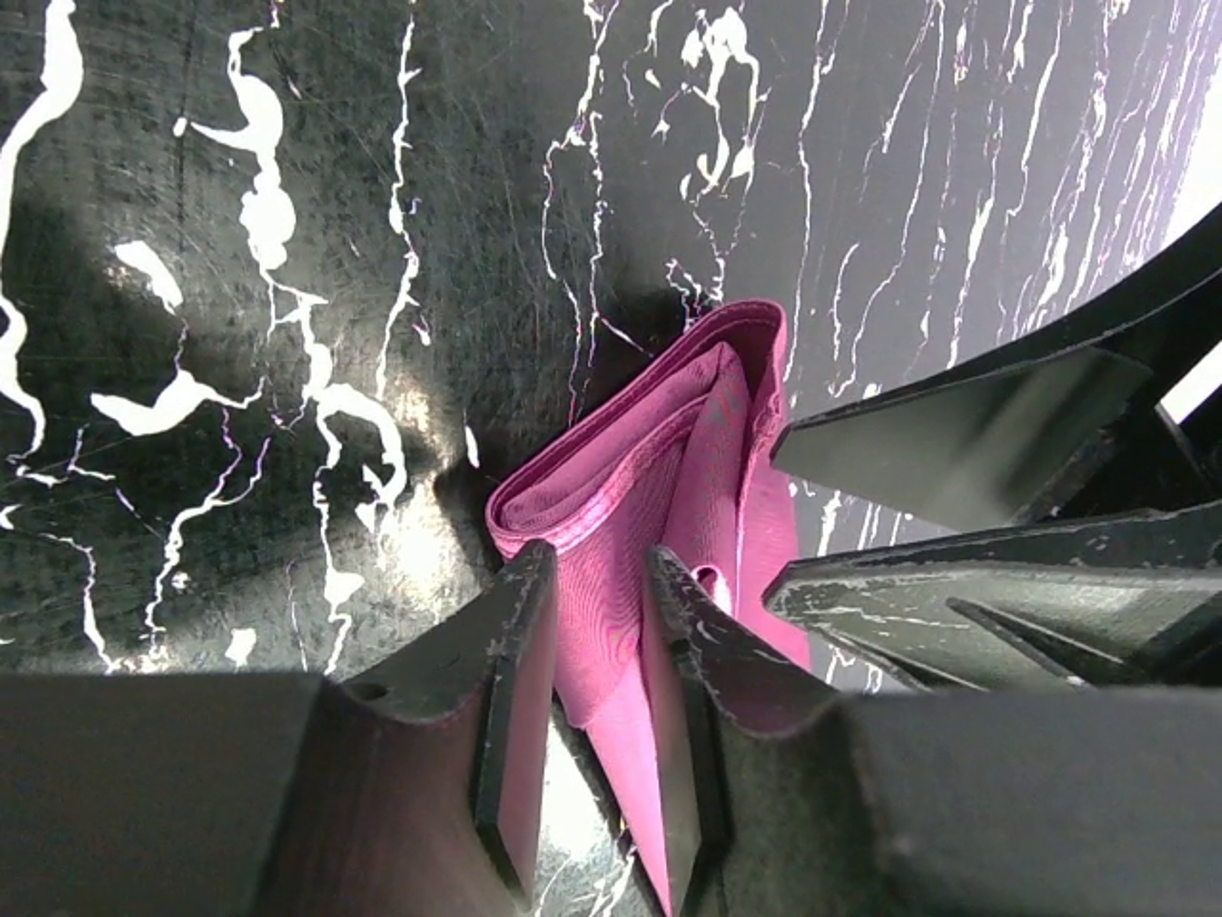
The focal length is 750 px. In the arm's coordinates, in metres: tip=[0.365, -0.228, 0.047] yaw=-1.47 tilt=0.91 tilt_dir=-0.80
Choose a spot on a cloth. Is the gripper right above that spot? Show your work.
Cloth: at (669, 467)
Going straight down, the gripper lands at: (522, 522)
Error right in the image ≈ 0.036 m
Error up in the image ≈ 0.007 m
Image right, in the arm's axes = (cos(yaw), sin(yaw)) = (cos(-1.47), sin(-1.47)) = (0.101, -0.995)
Image up, in the arm's axes = (-sin(yaw), cos(yaw)) = (0.995, 0.101)
Move = error right * image right + error up * image up = 0.036 * (0.101, -0.995) + 0.007 * (0.995, 0.101) = (0.011, -0.035) m
Target = tip + move = (0.365, -0.228) + (0.011, -0.035) = (0.376, -0.263) m
Length of the move = sqrt(0.011^2 + (-0.035)^2) = 0.037 m
Lined up (within 0.02 m)? 0.037 >= 0.02, so no
